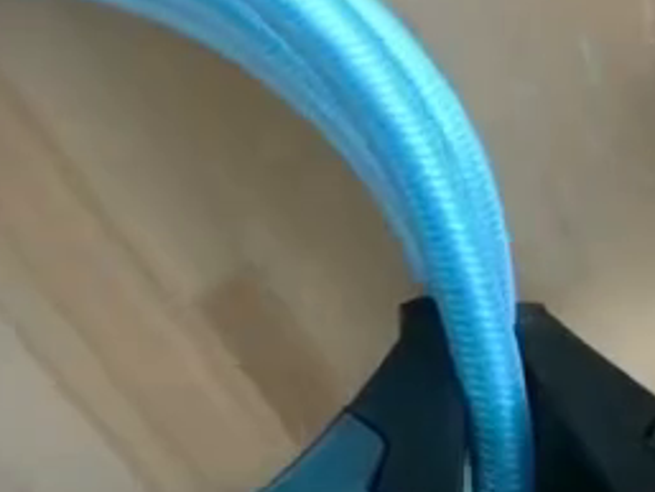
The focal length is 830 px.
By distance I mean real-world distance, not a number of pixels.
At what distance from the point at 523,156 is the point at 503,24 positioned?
1.7cm

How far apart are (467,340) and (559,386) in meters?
0.011

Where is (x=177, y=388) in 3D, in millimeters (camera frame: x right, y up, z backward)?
(-22, -21, -129)

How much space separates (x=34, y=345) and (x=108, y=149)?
3.5cm

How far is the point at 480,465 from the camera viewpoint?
8.5cm

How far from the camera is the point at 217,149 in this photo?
0.113 meters

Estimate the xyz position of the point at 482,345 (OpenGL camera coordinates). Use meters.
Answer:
(0.016, -0.010, -0.085)

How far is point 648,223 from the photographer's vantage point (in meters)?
0.104

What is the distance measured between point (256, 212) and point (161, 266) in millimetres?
17

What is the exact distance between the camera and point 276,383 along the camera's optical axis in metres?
0.125

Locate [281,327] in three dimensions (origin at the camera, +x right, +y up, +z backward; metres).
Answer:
(-0.006, -0.012, -0.122)

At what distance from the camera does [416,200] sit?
0.279 feet

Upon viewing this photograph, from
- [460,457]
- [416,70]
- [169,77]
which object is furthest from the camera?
[169,77]

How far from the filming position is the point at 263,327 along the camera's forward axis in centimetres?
12.2

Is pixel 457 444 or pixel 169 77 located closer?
pixel 457 444

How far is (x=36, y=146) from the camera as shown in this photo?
0.391 feet

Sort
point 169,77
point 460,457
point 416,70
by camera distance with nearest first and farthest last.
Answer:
point 460,457 → point 416,70 → point 169,77

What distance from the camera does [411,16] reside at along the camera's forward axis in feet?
0.331

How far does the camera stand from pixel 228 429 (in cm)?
13.0

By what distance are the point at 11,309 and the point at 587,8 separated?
0.306 ft

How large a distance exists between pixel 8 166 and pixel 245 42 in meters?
0.046

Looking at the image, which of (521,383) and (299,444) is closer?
(521,383)

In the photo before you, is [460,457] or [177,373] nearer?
[460,457]
